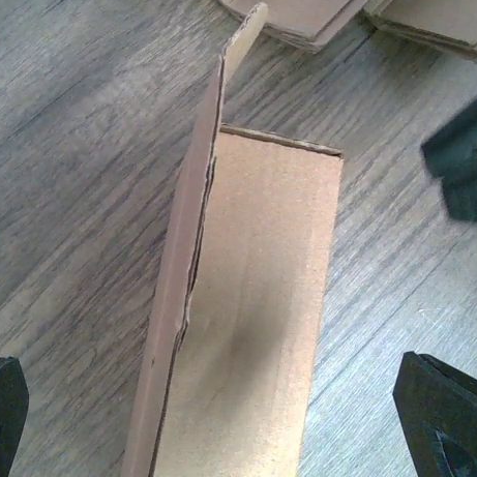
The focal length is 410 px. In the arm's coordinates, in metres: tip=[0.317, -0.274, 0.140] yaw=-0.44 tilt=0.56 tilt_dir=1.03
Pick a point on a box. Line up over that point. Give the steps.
Box: pixel (227, 370)
Where the gripper would land: (205, 355)
Gap right in the picture: about 0.007 m
Gap up in the picture: about -0.006 m
Picture right, in the arm's axes = (cos(yaw), sin(yaw)) = (cos(-0.44), sin(-0.44)) = (0.905, -0.426)
Picture up, in the arm's axes = (-sin(yaw), cos(yaw)) = (0.426, 0.905)
Move = gap right * picture right + gap up * picture up = 0.007 * (0.905, -0.426) + (-0.006) * (0.426, 0.905) = (0.004, -0.008) m
New position = tip + move = (0.317, -0.274) + (0.004, -0.008) = (0.321, -0.282) m
Distance to move = sqrt(0.004^2 + (-0.008)^2) = 0.009 m
Already lined up (within 0.02 m)? 0.009 < 0.02, so yes
